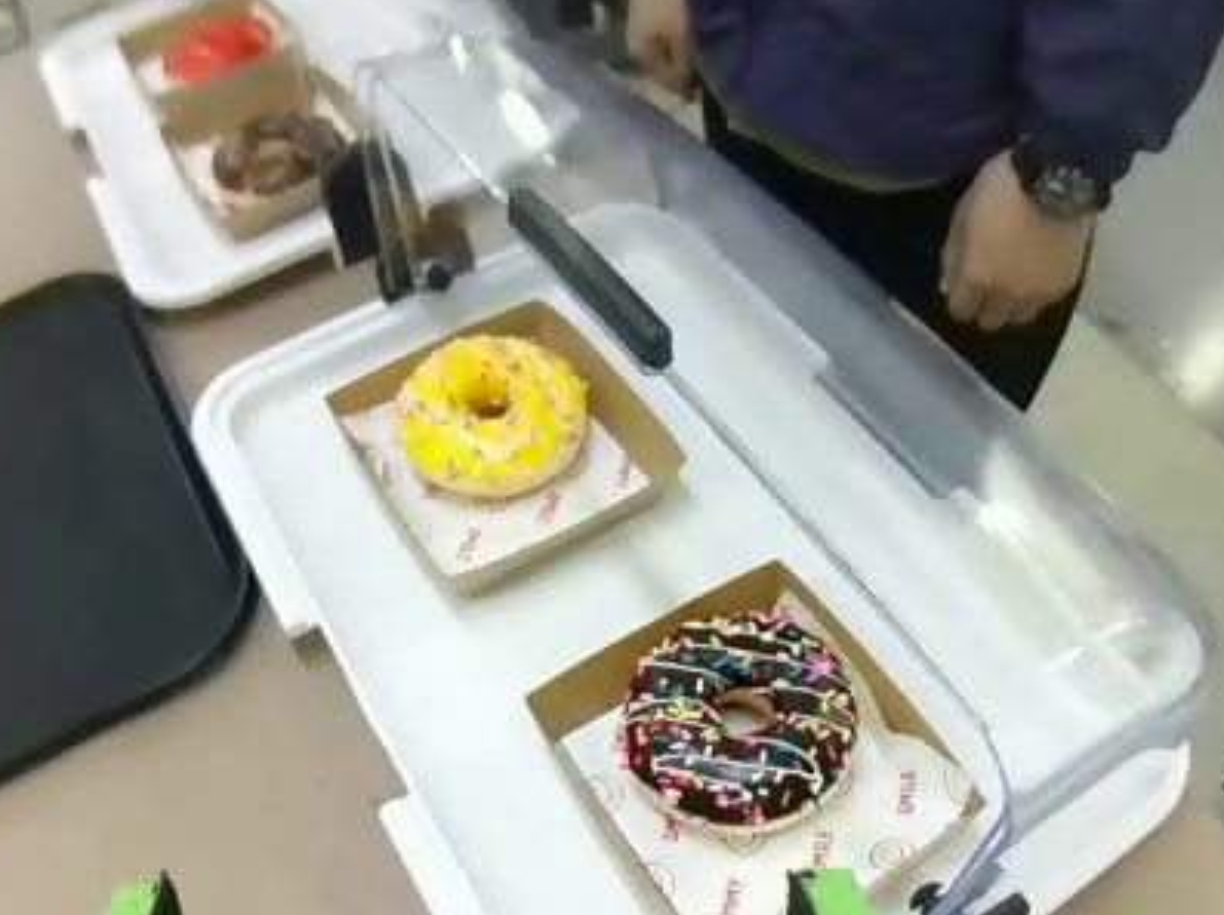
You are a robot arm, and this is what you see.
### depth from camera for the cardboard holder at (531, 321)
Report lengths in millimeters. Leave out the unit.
594

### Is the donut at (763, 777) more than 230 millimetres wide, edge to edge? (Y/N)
N

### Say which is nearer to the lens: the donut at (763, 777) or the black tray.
donut

